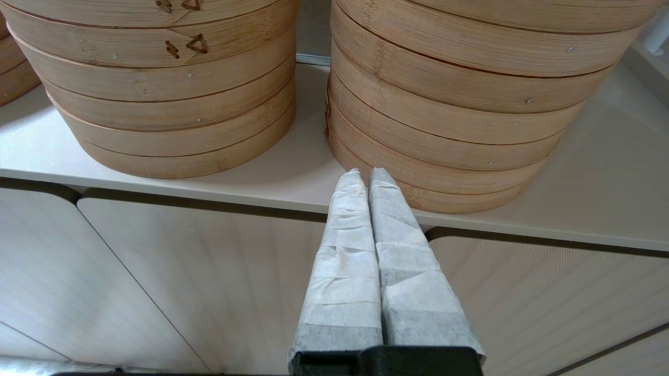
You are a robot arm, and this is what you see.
I want to know how far pixel (357, 161) is from pixel (393, 163).
1: 2 in 2: 4 in
1

For this image, determine the depth of pixel (627, 237).
1: 13 in 2: 26 in
1

What's the 3D distance pixel (627, 237) to pixel (459, 272)?
1: 6 in 2: 12 in 3: 3 in 4: 24 in
1

Range to pixel (357, 161)?
1: 13 in 2: 8 in
1

Need depth of pixel (393, 163) from the camera.
1: 39 in 2: 71 in 3: 21 in 4: 12 in
4

Tell me how far into the scene pixel (459, 272) sits, measured from the camera.
1: 10 in 2: 15 in
2

